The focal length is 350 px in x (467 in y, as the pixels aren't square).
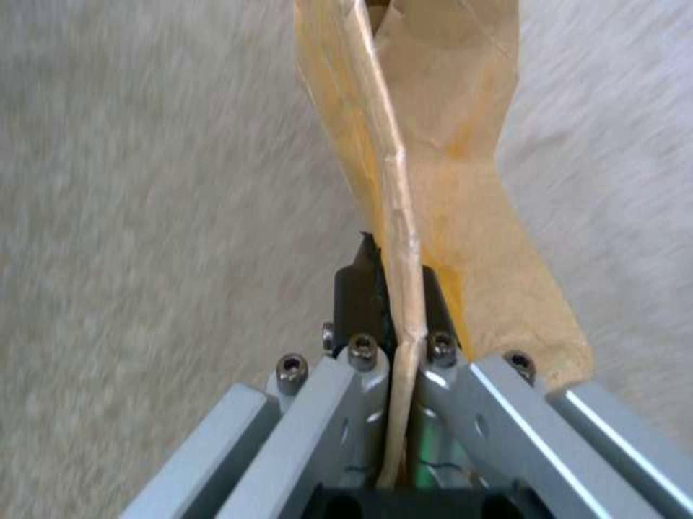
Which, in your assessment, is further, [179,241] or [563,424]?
[179,241]

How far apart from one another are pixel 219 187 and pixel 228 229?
0.089 feet

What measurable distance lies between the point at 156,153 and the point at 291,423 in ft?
0.835

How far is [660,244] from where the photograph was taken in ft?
0.776

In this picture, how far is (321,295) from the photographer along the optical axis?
234 mm

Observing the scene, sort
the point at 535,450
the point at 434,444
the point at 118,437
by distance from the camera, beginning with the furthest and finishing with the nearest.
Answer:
the point at 118,437, the point at 434,444, the point at 535,450

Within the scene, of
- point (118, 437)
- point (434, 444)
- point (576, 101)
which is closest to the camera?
point (434, 444)

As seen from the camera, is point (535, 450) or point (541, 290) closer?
point (535, 450)

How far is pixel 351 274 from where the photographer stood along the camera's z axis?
0.406 ft

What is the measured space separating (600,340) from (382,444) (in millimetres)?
193

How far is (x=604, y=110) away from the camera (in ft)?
0.864

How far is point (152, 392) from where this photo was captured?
223 millimetres

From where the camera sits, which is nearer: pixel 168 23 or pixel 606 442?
pixel 606 442

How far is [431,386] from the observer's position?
9.2cm

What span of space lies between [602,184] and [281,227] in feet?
0.748

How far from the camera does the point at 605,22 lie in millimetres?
284

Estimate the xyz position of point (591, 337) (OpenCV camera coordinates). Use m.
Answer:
(0.153, 0.038, 0.222)

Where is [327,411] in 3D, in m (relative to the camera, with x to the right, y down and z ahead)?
(-0.005, 0.024, 0.072)

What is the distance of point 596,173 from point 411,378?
23.4 cm

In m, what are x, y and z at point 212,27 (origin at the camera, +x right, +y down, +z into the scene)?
(-0.116, -0.146, 0.295)

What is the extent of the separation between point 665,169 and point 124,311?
0.385 m

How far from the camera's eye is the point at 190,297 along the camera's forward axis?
238 mm

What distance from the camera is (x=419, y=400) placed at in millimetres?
96
